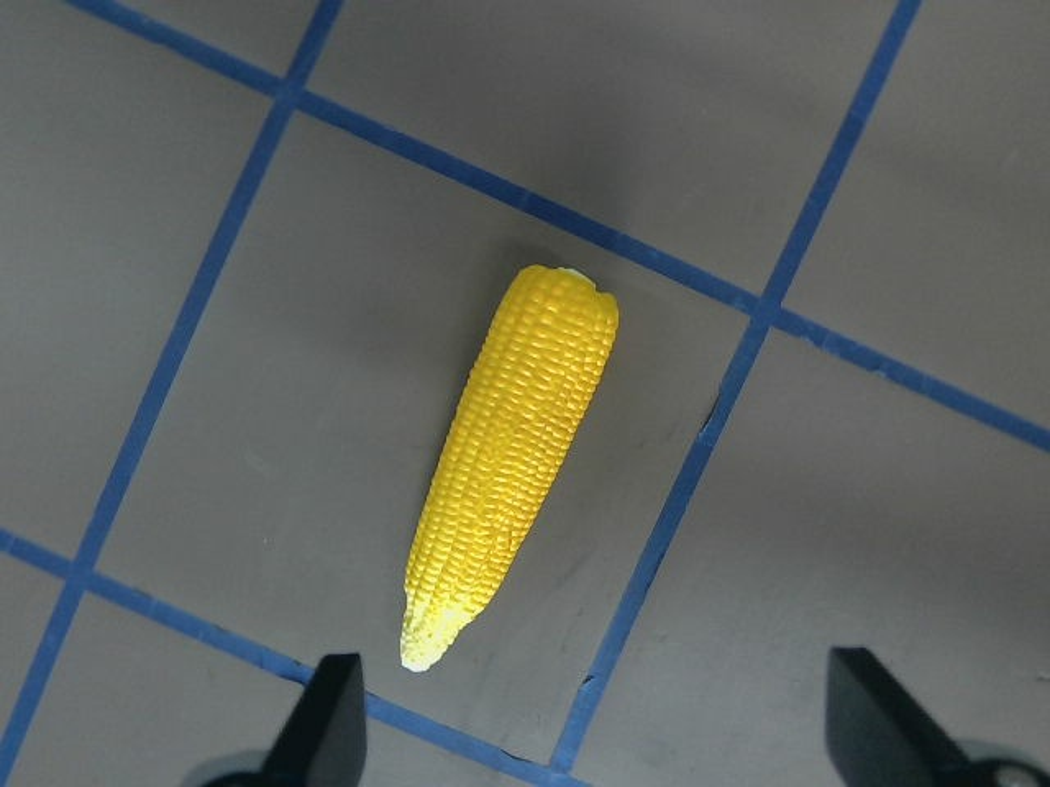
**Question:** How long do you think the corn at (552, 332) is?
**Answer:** Roughly 18.3 cm.

